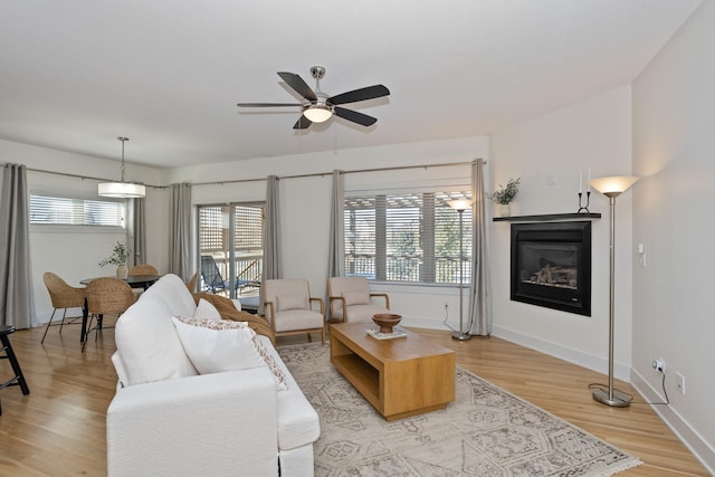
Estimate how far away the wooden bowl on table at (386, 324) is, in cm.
333.7
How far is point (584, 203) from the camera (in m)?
3.781
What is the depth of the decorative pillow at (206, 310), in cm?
309.9
